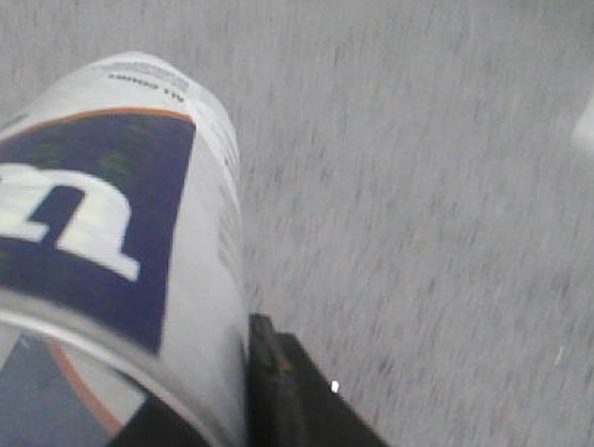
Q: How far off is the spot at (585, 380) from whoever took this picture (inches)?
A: Approx. 13 in
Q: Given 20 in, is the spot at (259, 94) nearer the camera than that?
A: Yep
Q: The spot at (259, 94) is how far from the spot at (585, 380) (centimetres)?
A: Approx. 20 cm
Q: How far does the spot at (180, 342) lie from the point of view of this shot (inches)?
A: Approx. 4 in
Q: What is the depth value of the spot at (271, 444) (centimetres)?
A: Approx. 9 cm
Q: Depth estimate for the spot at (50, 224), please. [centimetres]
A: Approx. 10 cm
